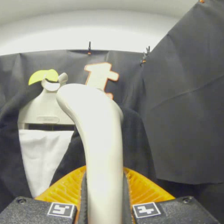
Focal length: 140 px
> What depth would a depth sensor at the camera report for the white panel @ column 41, row 157 in centimeters?
22.6
> How far is the dark jacket @ column 1, row 155 located from point column 196, row 29 in centimeters?
71.3
> Depth estimate for the dark jacket @ column 1, row 155, please. (in centimeters)
18.8
> Camera-wise, point column 196, row 29 or the garment steamer @ column 97, row 142, which is closer?
garment steamer @ column 97, row 142
> Tell me the distance from the viewpoint to point column 59, row 58. (in centimeters)
77.0
> I want to know how far point column 64, row 197 is from the camera. (in centimeters)
8.1
> Work out how far point column 107, row 89 is from the camera's viewpoint. (in centimeters)
76.5
